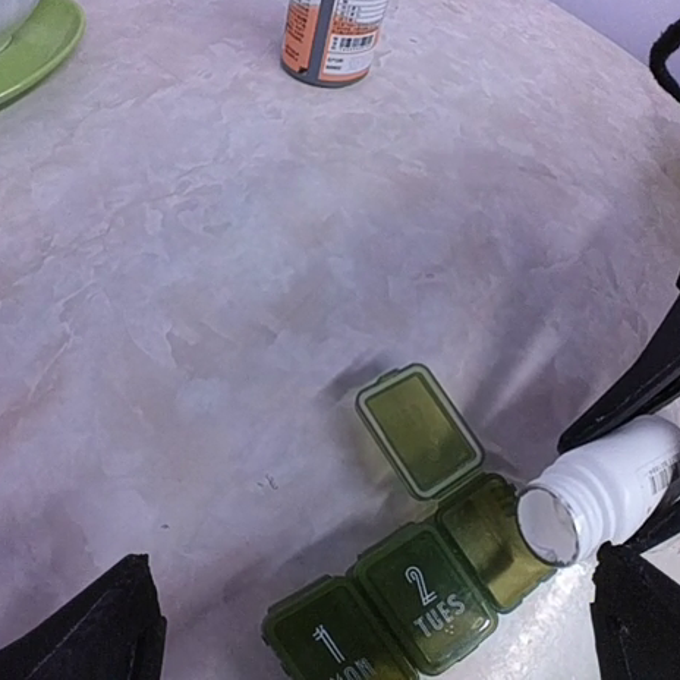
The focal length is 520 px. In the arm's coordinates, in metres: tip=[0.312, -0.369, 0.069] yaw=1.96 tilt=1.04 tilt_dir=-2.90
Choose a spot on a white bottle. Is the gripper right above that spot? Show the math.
White bottle: at (594, 497)
Spot straight below the gripper: (341, 594)
Gap right in the image ~ 0.061 m
Gap up in the image ~ 0.019 m
Image right, in the arm's axes = (cos(yaw), sin(yaw)) = (cos(1.96), sin(1.96)) = (-0.379, 0.925)
Image up, in the arm's axes = (-sin(yaw), cos(yaw)) = (-0.925, -0.379)
Move = gap right * image right + gap up * image up = 0.061 * (-0.379, 0.925) + 0.019 * (-0.925, -0.379) = (-0.041, 0.049) m
Target = tip + move = (0.312, -0.369) + (-0.041, 0.049) = (0.271, -0.320) m
Distance to move = sqrt((-0.041)**2 + 0.049**2) = 0.064 m
Lined up (within 0.02 m)? 0.064 >= 0.02, so no
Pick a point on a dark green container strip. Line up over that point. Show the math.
Dark green container strip: at (421, 591)
Spot straight below the gripper: (341, 594)
Gap right in the image ~ 0.022 m
Gap up in the image ~ 0.001 m
Image right, in the arm's axes = (cos(yaw), sin(yaw)) = (cos(1.96), sin(1.96)) = (-0.379, 0.925)
Image up, in the arm's axes = (-sin(yaw), cos(yaw)) = (-0.925, -0.379)
Move = gap right * image right + gap up * image up = 0.022 * (-0.379, 0.925) + 0.001 * (-0.925, -0.379) = (-0.009, 0.020) m
Target = tip + move = (0.312, -0.369) + (-0.009, 0.020) = (0.303, -0.349) m
Distance to move = sqrt((-0.009)**2 + 0.020**2) = 0.022 m
Already lined up (within 0.02 m)? 0.022 >= 0.02, so no
